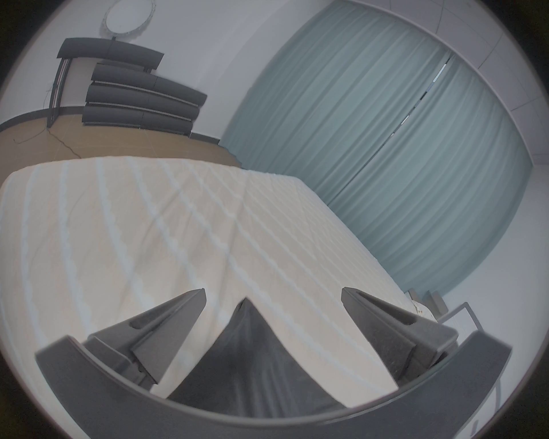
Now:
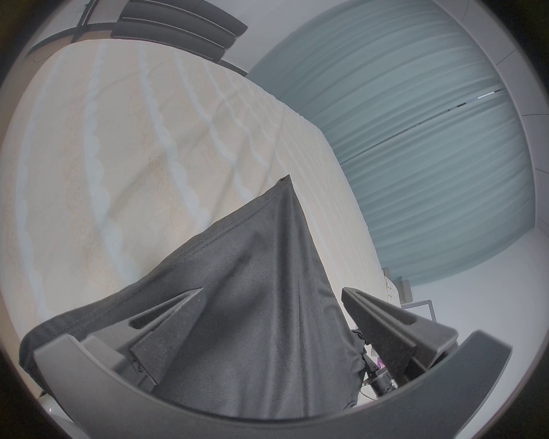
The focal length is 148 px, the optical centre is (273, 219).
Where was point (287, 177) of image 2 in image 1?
[248, 295]
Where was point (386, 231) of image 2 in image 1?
[399, 253]
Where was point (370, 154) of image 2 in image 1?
[356, 183]
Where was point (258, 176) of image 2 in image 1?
[202, 321]
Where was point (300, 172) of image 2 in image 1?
[271, 267]
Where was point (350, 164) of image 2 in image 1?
[340, 199]
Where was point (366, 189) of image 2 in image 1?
[364, 219]
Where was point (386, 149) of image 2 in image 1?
[370, 172]
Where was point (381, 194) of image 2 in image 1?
[381, 219]
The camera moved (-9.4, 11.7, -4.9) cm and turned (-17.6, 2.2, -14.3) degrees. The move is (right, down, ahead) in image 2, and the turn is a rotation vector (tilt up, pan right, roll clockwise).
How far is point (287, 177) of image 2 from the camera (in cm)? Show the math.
In image 1: (248, 295)
Lens distortion: too large to triangulate
Depth ≈ 28.1 cm
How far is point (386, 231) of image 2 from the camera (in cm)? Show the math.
In image 1: (399, 253)
Lens distortion: too large to triangulate
Depth ≈ 131.3 cm
